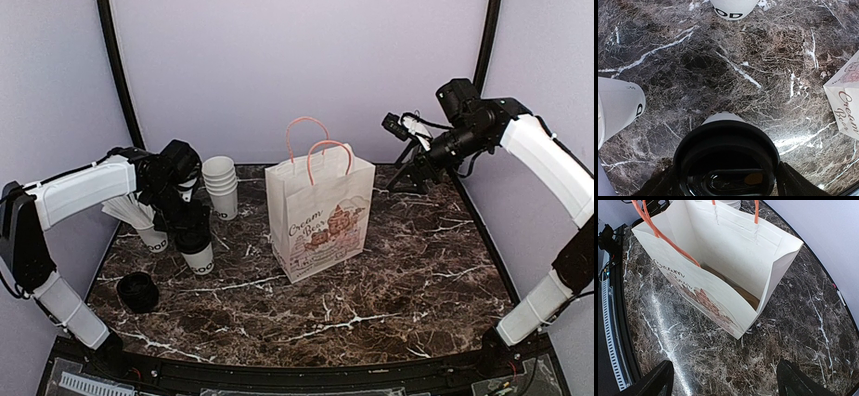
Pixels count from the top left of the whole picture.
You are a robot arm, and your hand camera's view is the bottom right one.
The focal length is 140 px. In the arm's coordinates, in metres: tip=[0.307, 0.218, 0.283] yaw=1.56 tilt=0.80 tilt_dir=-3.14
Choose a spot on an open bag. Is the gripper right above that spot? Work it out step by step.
Open bag: pixel (720, 244)
Spot straight below the gripper: (726, 354)
Error right in the image ~ -0.011 m
Error up in the image ~ 0.205 m
Image right, in the arm's axes = (cos(yaw), sin(yaw)) = (cos(1.56), sin(1.56)) = (0.011, 1.000)
Image up, in the arm's axes = (-sin(yaw), cos(yaw)) = (-1.000, 0.011)
Move = error right * image right + error up * image up = -0.011 * (0.011, 1.000) + 0.205 * (-1.000, 0.011) = (-0.205, -0.009) m
Goal = tip + move = (0.307, 0.218) + (-0.205, -0.009) = (0.102, 0.209) m
Length of the move = sqrt((-0.205)**2 + (-0.009)**2) = 0.205 m
Lined up (within 0.02 m)? 0.205 >= 0.02, so no
